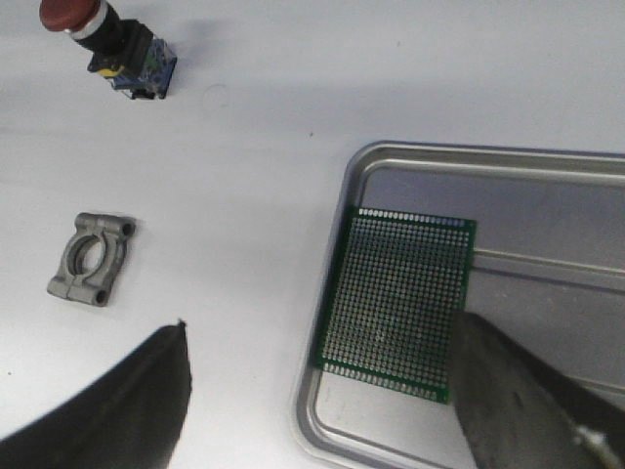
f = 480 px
Camera stays still; the tray @ 548,209 moves. Right or left to be horizontally centred?
left

Considering only straight-line distance, is the red-capped push button within 100 millimetres of the gripper's fingertips?
no

Which way, up or down in the image, would the tray @ 548,209 have to slide to end up at the red-capped push button?
up

